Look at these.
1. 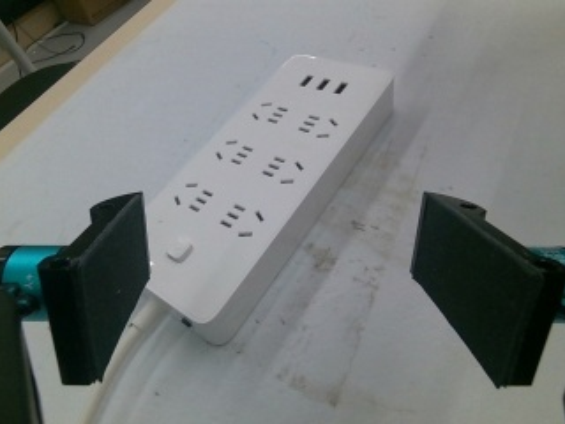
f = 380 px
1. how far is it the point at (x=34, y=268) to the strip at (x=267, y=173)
approximately 6.8 inches
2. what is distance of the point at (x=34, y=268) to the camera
approximately 2.8 inches
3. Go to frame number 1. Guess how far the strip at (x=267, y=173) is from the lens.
approximately 9.3 inches
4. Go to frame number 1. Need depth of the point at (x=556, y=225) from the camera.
approximately 8.5 inches
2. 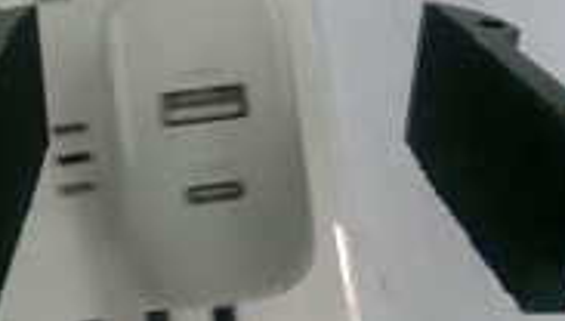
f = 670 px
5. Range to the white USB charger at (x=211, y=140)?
approximately 5.4 inches
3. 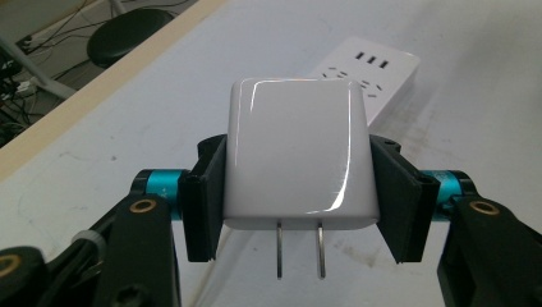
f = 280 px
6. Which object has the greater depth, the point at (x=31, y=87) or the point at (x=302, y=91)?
the point at (x=31, y=87)
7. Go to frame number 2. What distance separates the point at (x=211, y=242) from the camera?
approximately 5.5 inches
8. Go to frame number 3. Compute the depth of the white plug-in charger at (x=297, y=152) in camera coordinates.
approximately 3.2 inches
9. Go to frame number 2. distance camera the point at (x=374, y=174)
approximately 7.0 inches
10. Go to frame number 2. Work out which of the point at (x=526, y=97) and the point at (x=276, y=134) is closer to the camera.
the point at (x=526, y=97)
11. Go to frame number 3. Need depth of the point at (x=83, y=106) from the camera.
approximately 14.7 inches
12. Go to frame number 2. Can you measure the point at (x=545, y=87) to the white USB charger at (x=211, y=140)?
approximately 2.7 inches
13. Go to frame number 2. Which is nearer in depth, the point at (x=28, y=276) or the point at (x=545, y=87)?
the point at (x=545, y=87)
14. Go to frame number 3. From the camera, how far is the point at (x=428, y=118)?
approximately 11.0 inches
